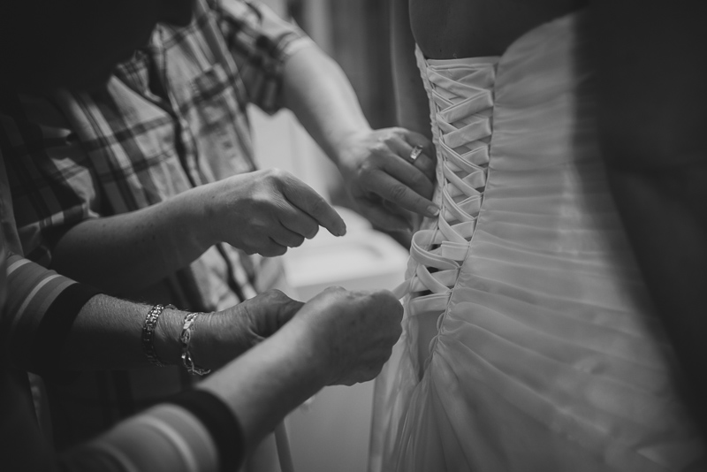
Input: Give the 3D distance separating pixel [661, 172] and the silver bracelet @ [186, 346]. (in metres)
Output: 0.466m
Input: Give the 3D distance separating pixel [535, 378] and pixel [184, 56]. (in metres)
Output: 0.628m
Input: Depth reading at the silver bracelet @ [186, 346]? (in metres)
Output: 0.715m
